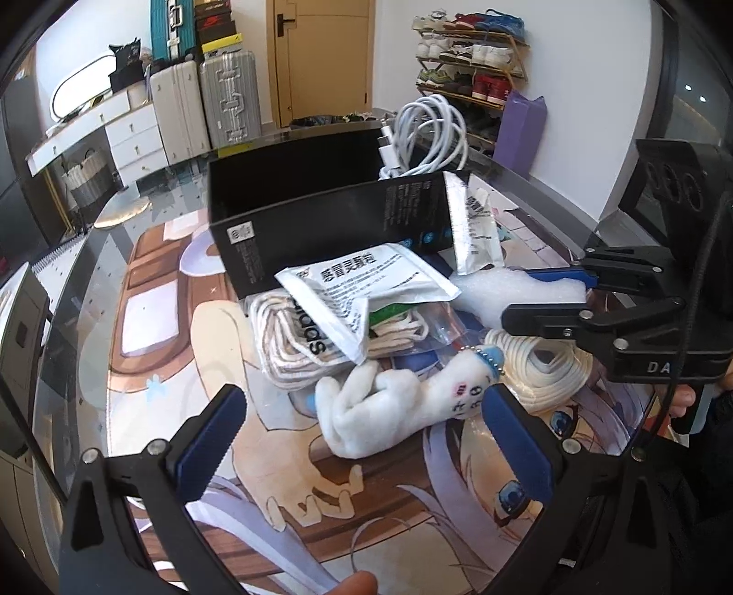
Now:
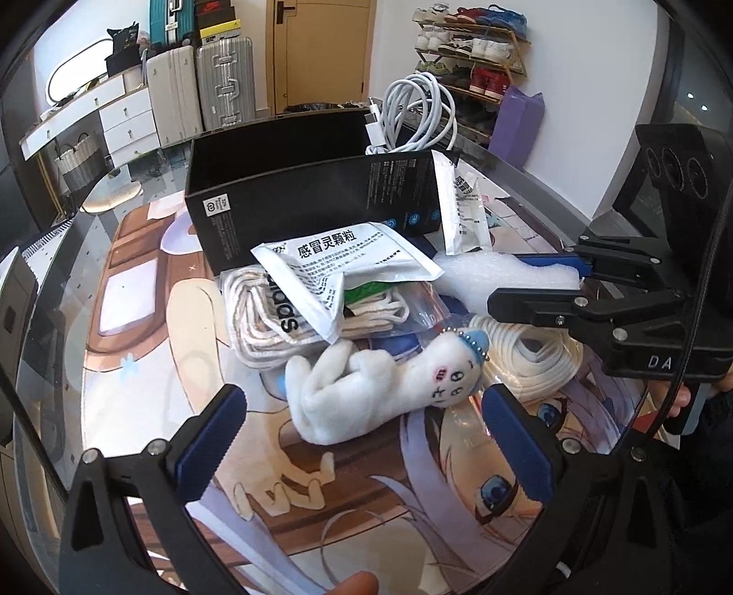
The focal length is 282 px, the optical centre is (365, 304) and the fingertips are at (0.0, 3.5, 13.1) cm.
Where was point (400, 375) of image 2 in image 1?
[423, 392]
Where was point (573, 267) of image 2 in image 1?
[580, 280]
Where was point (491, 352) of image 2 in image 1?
[506, 365]
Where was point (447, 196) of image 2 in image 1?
[459, 216]
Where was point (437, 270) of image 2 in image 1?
[454, 290]
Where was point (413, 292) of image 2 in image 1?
[432, 310]
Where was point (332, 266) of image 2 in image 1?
[355, 289]
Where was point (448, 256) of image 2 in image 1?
[463, 275]
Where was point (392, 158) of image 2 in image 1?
[407, 181]
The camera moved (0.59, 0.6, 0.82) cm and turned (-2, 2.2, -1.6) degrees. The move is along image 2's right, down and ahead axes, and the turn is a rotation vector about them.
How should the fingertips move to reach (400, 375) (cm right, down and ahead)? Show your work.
Match in image 1: (423, 392)
Lens distortion: too large to triangulate
Depth ~ 11.2 cm
Right of the camera = (x - centre x) * depth / focal length = (400 - 365) * 11.2 / 282 = 1.4 cm
Down from the camera = (y - centre y) * depth / focal length = (375 - 304) * 11.2 / 282 = 2.8 cm
Offset = (right, down, depth) - fingertips = (1.4, 2.8, 11.2) - (0.0, 3.5, 13.1) = (1.4, -0.7, -1.9) cm
Between the fingers? maybe
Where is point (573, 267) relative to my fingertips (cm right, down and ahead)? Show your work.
Match in image 1: (580, 280)
Lens distortion: too large to triangulate
Depth ~ 13.4 cm
Right of the camera ~ 12.5 cm
Down from the camera ~ -2.2 cm
Offset = (right, down, depth) - fingertips = (12.5, -2.2, 13.4) - (0.0, 3.5, 13.1) = (12.5, -5.7, 0.3) cm
Between the fingers? no
